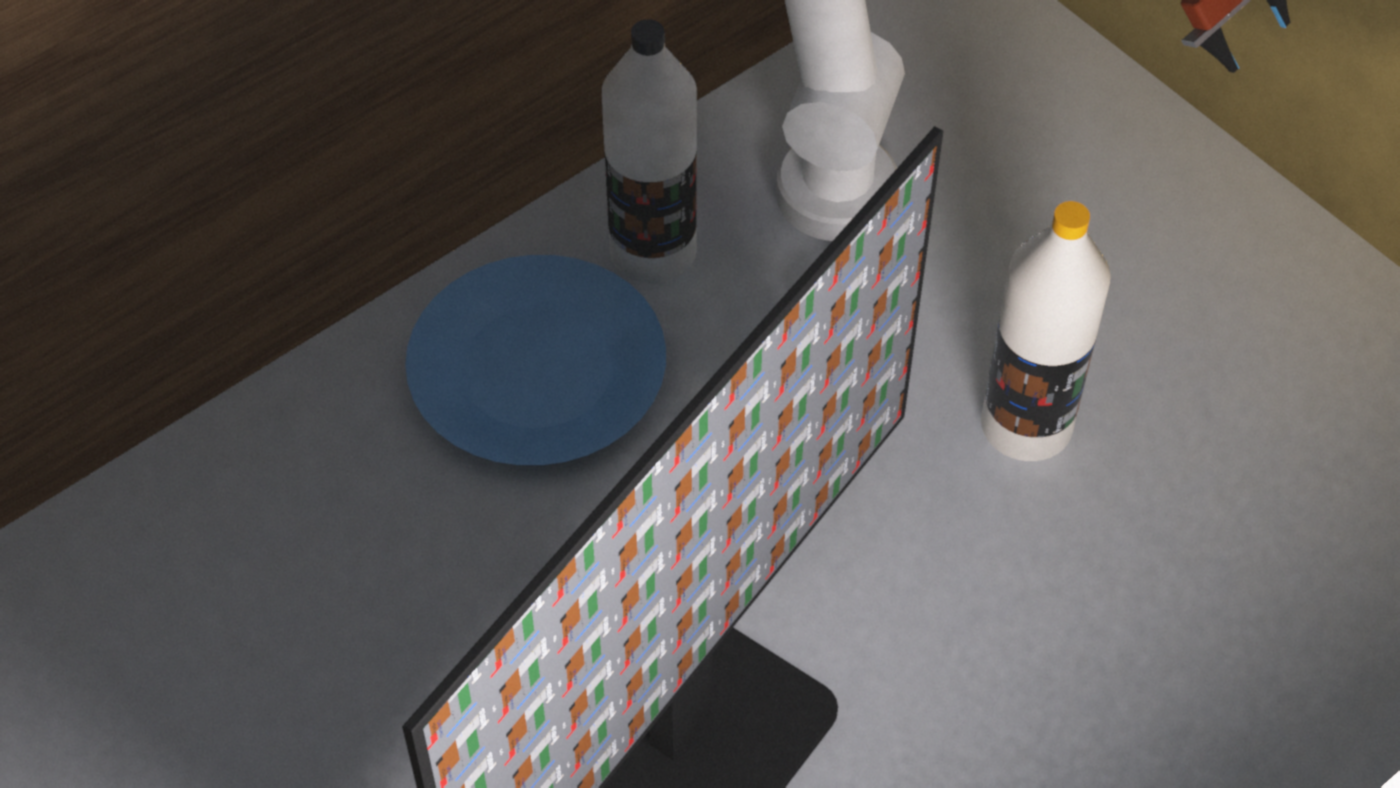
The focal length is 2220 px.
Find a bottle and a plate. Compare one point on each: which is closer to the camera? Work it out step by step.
Bottle: at (1045, 338), depth ≈ 194.2 cm
Plate: at (535, 359), depth ≈ 216.2 cm
Depths: 194.2 < 216.2
Answer: bottle
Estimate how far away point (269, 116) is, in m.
2.217
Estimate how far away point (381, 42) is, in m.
2.256
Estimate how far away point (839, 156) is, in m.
2.156
